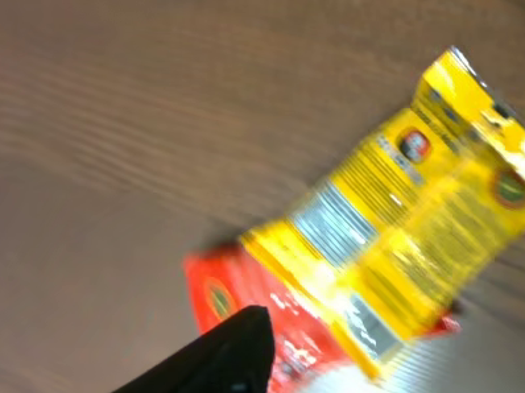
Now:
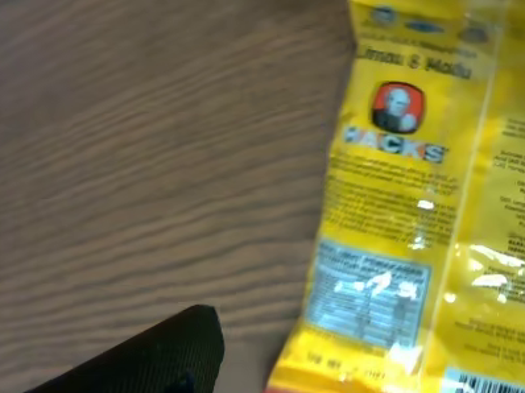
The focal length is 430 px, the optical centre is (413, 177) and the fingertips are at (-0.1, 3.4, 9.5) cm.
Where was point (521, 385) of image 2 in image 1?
[385, 324]
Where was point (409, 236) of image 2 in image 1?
[377, 210]
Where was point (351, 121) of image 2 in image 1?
[384, 134]
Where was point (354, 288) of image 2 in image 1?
[330, 218]
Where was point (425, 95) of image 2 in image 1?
[431, 148]
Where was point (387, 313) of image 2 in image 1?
[339, 242]
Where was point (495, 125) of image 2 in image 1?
[454, 185]
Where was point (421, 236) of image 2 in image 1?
[383, 215]
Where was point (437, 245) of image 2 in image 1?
[389, 224]
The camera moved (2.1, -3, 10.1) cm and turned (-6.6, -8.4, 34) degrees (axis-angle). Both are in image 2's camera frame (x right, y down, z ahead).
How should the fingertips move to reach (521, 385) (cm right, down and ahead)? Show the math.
In image 1: (385, 324)
Lens distortion: small
Corrected for the turn = (385, 324) rotated by (6.6, 8.4, -34) degrees = (516, 248)
Shift in y = 248 − 385 = -137 px
Pixels from centre = 248 − 177 = 71 px
Depth = (focal length × move down − pixels from centre × move ahead) / shift = (430 × (-3) − 71 × 10.1) / (-137) = (-1290 − 717.1) / (-137) = -2007.1 / (-137) = 14.7 cm
Right of the camera = (x − centre x) × depth / focal length = (521 − 413) × 14.7 / 430 = 3.7 cm
Down from the camera = (y − centre y) × depth / focal length = (385 − 177) × 14.7 / 430 = 7.1 cm
From the fingertips = (right, down, depth) − fingertips = (3.7, 7.1, 14.7) − (-0.1, 3.4, 9.5) = (3.8, 3.7, 5.2) cm
Between the fingers? no
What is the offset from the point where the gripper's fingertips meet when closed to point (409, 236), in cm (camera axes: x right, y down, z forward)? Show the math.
In image 1: (377, 210)
Lens distortion: small
Corrected for the turn = (377, 210) rotated by (6.6, 8.4, -34) degrees = (447, 159)
Shift in y = 159 − 236 = -77 px
Pixels from centre = 159 − 177 = -18 px
Depth = (focal length × move down − pixels from centre × move ahead) / shift = (430 × (-3) − (-18) × 10.1) / (-77) = (-1290 − (-181.8)) / (-77) = -1108.2 / (-77) = 14.4 cm
Right of the camera = (x − centre x) × depth / focal length = (409 − 413) × 14.4 / 430 = -0.1 cm
Down from the camera = (y − centre y) × depth / focal length = (236 − 177) × 14.4 / 430 = 2.0 cm
From the fingertips = (right, down, depth) − fingertips = (-0.1, 2.0, 14.4) − (-0.1, 3.4, 9.5) = (0.0, -1.4, 4.9) cm
Between the fingers? no
